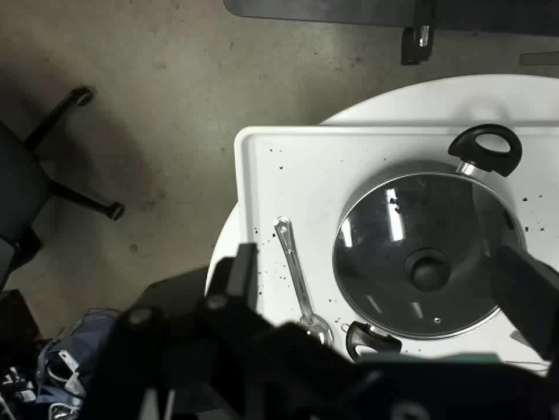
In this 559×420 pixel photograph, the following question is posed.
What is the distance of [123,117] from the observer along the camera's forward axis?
5.717ft

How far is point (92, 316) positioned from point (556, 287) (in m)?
2.351

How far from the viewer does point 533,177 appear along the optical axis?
0.615 meters

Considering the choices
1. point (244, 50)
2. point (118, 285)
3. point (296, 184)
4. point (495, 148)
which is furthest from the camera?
point (118, 285)

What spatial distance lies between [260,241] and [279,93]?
92.3cm

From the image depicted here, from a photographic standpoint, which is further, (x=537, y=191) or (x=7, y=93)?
(x=7, y=93)

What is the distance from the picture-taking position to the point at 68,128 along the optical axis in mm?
1820

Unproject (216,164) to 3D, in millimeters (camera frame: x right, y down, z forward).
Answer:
(-252, -180, 1715)

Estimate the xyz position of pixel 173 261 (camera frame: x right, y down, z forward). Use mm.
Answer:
(-474, 232, 1931)

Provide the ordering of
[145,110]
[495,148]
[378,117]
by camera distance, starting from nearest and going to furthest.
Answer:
1. [495,148]
2. [378,117]
3. [145,110]

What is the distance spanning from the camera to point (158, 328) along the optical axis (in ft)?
0.342

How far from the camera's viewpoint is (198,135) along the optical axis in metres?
1.693

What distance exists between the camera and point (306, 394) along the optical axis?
0.080 m

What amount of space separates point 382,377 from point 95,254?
7.004 ft

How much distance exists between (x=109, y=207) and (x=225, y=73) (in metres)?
0.771

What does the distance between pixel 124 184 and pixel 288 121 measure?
0.776 metres

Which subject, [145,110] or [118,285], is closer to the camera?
[145,110]

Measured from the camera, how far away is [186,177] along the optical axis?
1.767m

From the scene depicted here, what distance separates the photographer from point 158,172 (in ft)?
5.886

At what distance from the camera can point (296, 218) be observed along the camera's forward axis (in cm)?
73.8

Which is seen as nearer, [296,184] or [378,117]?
[378,117]

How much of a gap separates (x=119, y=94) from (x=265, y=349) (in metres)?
1.806

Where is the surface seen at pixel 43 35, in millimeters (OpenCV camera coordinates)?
(-921, -682, 1701)
